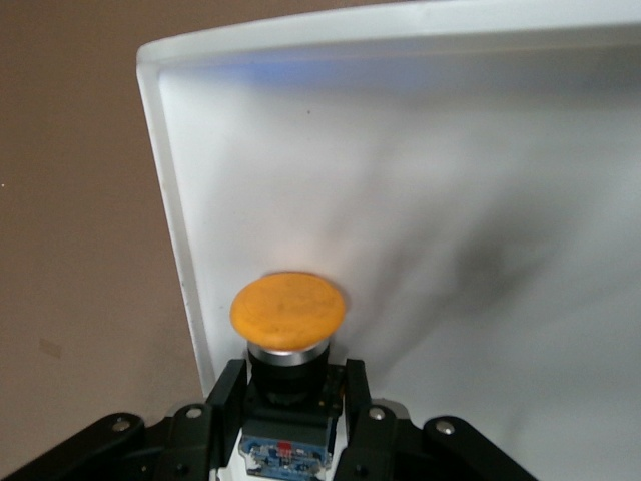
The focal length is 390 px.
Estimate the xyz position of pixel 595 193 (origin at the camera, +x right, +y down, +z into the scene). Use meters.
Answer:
(0.105, -0.019, 0.149)

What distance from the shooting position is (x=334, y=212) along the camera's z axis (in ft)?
0.544

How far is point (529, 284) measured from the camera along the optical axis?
168 millimetres

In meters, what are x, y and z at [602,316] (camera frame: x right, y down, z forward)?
(0.125, 0.033, 0.172)

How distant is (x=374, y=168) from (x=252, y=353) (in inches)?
3.33

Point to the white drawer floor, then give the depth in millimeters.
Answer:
(451, 201), 158 millimeters

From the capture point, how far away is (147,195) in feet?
1.256

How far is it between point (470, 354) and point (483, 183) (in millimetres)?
84

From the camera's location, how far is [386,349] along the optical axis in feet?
0.618

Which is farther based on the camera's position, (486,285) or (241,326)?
(486,285)

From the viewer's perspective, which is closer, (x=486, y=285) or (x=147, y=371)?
(x=486, y=285)

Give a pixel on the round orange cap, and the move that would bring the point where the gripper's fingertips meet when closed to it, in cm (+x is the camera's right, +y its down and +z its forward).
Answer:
(287, 306), offset (-0.3, -3.5, -1.6)

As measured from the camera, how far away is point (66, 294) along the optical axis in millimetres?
453

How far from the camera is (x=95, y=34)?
1.070 ft

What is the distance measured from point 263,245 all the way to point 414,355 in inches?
3.54

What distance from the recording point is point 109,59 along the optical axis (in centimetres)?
33.3

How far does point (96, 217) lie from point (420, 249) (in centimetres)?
36.5

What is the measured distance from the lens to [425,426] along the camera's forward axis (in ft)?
0.358

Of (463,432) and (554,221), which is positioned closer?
(463,432)
